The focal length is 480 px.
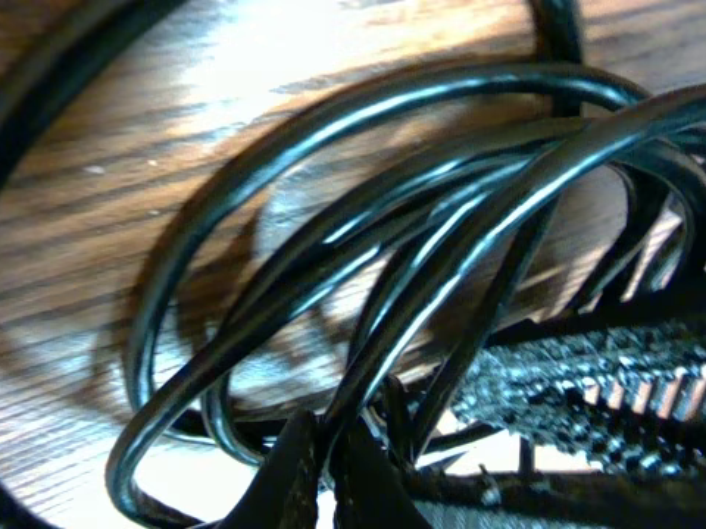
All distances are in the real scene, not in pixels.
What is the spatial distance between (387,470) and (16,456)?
64 millimetres

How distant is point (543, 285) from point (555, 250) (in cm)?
1.3

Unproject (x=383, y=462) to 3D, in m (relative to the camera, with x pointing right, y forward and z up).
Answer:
(0.004, 0.071, -0.029)

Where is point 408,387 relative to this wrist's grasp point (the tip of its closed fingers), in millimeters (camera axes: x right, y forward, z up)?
(19, 27, 3)

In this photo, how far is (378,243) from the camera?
2.96 inches

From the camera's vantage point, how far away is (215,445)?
0.10 metres

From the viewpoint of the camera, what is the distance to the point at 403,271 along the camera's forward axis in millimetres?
85

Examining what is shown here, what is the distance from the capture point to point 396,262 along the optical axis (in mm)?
85

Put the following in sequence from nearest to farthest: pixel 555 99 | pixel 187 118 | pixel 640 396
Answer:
pixel 187 118
pixel 555 99
pixel 640 396

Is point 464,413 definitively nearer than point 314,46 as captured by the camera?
No

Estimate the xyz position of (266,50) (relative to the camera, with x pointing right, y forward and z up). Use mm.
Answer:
(-10, 55, 25)

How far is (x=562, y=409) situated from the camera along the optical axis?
10.3cm

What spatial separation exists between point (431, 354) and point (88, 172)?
89 millimetres

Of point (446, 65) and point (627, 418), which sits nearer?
point (446, 65)

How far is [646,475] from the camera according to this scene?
63 millimetres

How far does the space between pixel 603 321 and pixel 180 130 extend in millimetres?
81

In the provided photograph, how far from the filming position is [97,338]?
0.233ft

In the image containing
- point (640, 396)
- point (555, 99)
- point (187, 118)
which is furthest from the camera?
point (640, 396)

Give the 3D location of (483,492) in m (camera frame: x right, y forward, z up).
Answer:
(0.019, 0.071, -0.034)

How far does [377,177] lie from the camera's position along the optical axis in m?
0.07

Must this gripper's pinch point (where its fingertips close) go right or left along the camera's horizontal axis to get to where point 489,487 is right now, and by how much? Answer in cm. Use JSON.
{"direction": "right", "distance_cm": 2.5}

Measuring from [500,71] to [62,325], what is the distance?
0.240ft

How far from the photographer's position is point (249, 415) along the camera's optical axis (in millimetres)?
103

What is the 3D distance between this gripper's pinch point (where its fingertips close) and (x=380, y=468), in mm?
28

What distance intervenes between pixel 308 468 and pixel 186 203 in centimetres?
4.2

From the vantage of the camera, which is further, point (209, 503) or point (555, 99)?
point (209, 503)

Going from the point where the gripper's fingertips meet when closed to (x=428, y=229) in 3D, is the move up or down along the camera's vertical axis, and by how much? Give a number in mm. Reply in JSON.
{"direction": "up", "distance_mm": 40}
